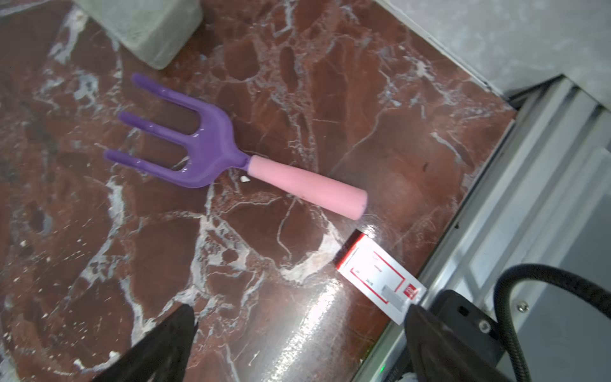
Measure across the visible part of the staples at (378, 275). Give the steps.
True size ~ 3.9 cm
Edge pixels: (363, 293), (394, 258)
Size in pixels = sqrt((394 - 363)**2 + (293 - 258)**2) = 47 px
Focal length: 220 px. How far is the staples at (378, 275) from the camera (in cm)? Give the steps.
Distance = focal length * true size / size in pixels = 220 * 3.9 / 47 = 18.3 cm
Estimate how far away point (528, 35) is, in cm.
19.9
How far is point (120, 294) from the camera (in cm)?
19.0
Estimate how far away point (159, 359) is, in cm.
7.1
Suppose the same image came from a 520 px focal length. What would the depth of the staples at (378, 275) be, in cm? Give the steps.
Distance = focal length * true size / size in pixels = 520 * 3.9 / 47 = 43.1 cm
